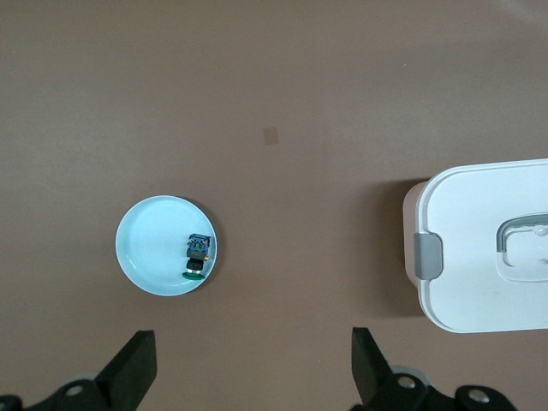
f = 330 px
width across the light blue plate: 184mm.
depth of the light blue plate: 610mm.
